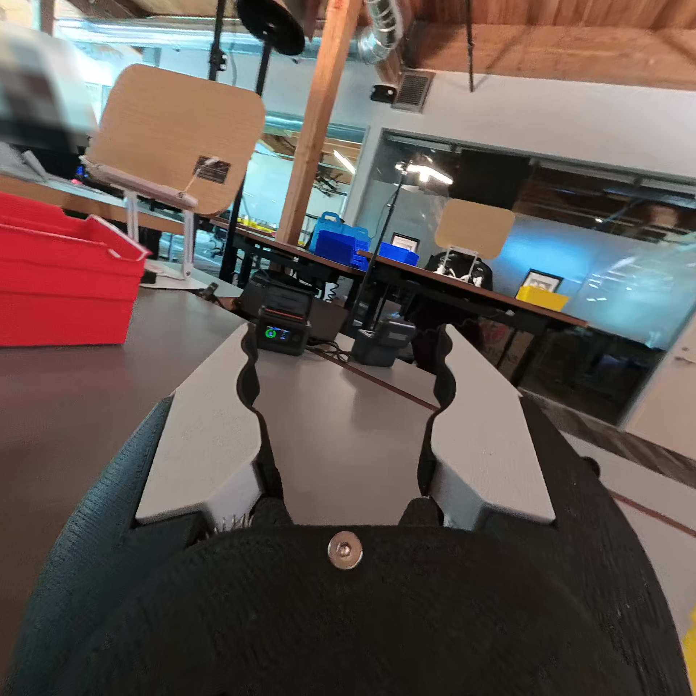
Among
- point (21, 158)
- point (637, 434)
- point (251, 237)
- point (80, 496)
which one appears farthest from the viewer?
point (637, 434)

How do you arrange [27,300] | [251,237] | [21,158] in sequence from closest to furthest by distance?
1. [27,300]
2. [21,158]
3. [251,237]

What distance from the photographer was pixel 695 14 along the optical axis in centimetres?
233.9

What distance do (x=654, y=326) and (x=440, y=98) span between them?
3.369 meters

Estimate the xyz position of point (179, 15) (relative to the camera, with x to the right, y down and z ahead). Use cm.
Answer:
(-261.0, -515.1, 452.7)

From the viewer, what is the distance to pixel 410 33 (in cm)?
330.3

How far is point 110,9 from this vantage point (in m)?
4.260

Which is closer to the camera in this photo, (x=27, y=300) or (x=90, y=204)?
(x=27, y=300)

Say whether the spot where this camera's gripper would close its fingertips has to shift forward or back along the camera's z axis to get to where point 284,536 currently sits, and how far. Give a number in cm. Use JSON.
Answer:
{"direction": "back", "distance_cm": 10.1}

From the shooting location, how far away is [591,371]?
127.76 inches

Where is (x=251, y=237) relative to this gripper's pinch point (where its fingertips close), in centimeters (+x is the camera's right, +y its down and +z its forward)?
(-70.1, -78.5, 195.9)

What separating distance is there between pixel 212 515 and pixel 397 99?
15.133 feet

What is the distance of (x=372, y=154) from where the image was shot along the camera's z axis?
12.324 feet

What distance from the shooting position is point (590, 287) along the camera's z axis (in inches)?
122.99

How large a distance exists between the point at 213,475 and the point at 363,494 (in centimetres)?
17.8

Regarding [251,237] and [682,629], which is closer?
[682,629]

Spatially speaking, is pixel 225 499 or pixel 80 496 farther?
pixel 80 496

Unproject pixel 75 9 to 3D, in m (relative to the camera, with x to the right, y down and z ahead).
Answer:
(-3.915, -4.870, 4.202)

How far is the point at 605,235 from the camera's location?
3019 mm

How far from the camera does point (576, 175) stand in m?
3.065

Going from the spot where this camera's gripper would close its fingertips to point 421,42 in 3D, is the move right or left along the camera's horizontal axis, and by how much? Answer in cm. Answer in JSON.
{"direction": "right", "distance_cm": 83.0}

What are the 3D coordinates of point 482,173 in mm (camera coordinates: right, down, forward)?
(613, -797, 1330)

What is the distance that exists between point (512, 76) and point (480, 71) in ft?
1.083

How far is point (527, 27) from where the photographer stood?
2.889 metres

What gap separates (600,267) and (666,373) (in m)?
1.244

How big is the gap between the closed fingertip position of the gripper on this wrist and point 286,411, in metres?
0.169

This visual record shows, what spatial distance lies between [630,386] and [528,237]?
192.9 cm
